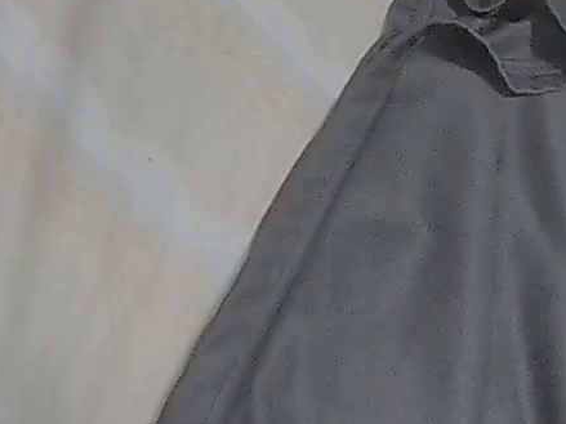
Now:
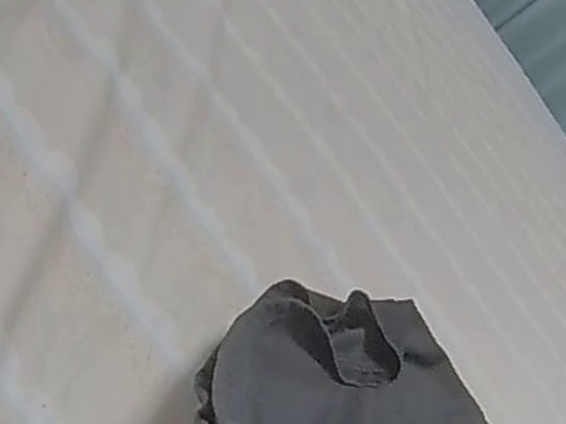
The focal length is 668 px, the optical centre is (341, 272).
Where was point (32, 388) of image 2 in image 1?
[126, 136]
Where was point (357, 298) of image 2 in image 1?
out of view
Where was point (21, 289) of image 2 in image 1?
out of view
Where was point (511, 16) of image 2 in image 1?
out of view
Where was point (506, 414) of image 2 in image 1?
out of view
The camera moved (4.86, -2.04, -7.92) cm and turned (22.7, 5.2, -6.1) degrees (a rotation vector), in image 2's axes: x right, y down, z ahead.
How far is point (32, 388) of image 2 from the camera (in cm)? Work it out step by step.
In image 1: (126, 136)
Lens distortion: too large to triangulate
Depth: about 23.6 cm
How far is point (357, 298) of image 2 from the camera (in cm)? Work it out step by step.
In image 1: out of view, so can't triangulate
Depth: about 38.6 cm
